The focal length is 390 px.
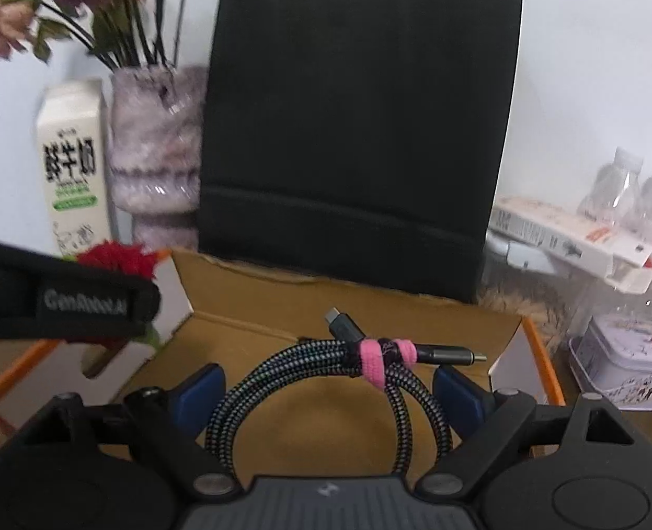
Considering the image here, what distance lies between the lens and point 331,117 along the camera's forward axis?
289mm

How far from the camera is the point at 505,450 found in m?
0.064

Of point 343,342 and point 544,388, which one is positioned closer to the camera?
point 343,342

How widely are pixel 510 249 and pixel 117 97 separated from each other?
0.380 metres

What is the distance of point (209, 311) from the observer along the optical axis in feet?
1.198

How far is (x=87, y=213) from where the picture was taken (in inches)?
13.97

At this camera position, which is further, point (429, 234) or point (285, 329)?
point (285, 329)

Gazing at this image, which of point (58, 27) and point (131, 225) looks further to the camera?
point (131, 225)

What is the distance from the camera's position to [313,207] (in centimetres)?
32.1

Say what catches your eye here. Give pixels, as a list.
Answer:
- coiled braided cable [324,372]

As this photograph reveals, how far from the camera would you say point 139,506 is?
45 millimetres

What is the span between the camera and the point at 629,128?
0.302 m

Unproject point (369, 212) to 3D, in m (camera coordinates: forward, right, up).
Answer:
(0.308, 0.035, 0.042)

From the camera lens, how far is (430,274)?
31.0 centimetres

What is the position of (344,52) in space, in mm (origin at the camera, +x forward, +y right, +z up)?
(265, 14, 163)

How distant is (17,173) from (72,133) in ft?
1.478

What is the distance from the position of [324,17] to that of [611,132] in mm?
311

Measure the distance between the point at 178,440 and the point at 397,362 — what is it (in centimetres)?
8.4
